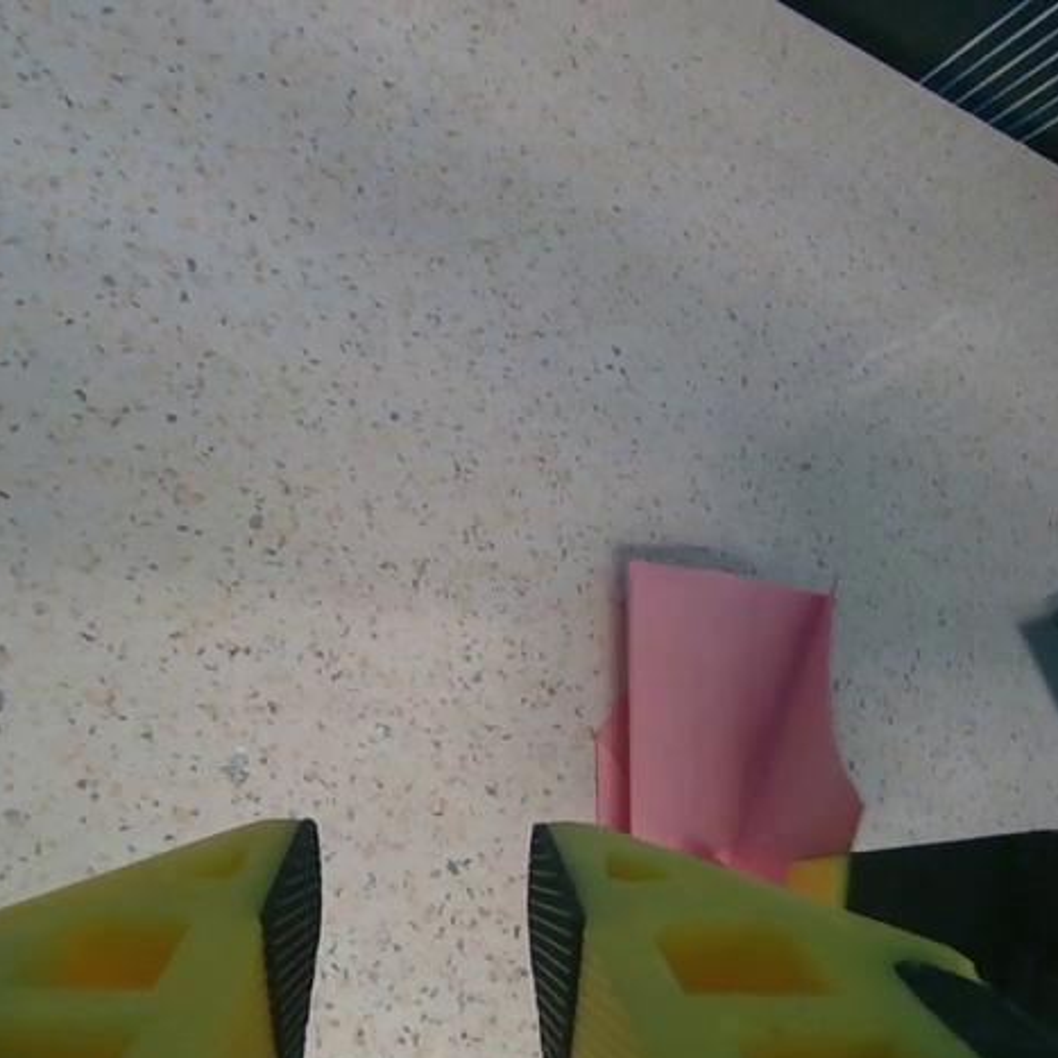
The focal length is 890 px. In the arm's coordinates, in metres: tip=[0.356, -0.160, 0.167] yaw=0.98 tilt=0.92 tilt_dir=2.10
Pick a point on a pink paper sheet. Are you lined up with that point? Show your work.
Pink paper sheet: pixel (721, 769)
Going straight down, the gripper lands at: (122, 847)
Gap right in the picture ≈ 0.206 m
Gap up in the picture ≈ 0.026 m
Picture right, in the arm's axes = (cos(yaw), sin(yaw)) = (cos(0.98), sin(0.98)) = (0.557, 0.830)
Picture up, in the arm's axes = (-sin(yaw), cos(yaw)) = (-0.830, 0.557)
Move = gap right × picture right + gap up × picture up = 0.206 × (0.557, 0.830) + 0.026 × (-0.830, 0.557) = (0.093, 0.185) m
Goal = tip + move = (0.356, -0.160) + (0.093, 0.185) = (0.449, 0.025) m
Length of the move = √(0.093² + 0.185²) = 0.207 m
Lined up (within 0.02 m)? 0.207 ≥ 0.02, so no
